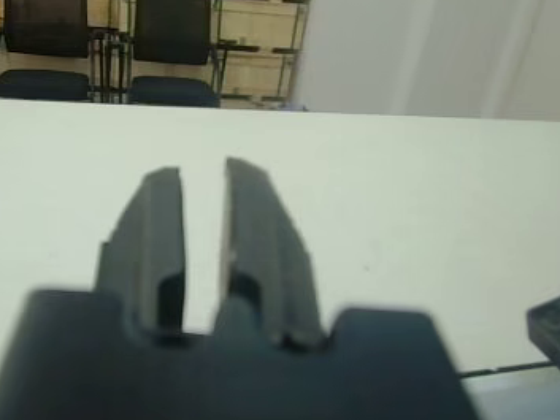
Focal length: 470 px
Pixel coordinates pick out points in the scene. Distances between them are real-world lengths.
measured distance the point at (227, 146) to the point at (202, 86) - 6.3 ft.
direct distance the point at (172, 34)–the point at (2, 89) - 2.8 ft.
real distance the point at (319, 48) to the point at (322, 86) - 0.7 ft.
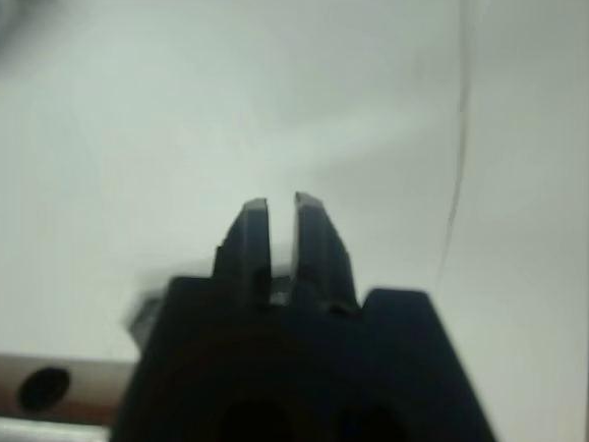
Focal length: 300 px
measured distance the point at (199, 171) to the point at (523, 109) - 0.5 ft.
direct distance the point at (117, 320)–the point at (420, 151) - 0.7 ft.
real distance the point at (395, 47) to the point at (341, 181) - 0.2 ft.
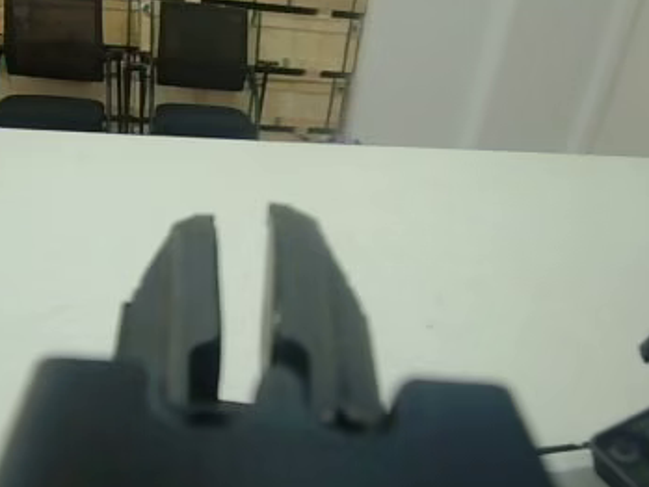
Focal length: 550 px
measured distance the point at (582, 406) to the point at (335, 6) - 8.4 ft.
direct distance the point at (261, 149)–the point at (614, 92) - 9.2 ft.
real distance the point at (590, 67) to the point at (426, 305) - 9.9 ft.
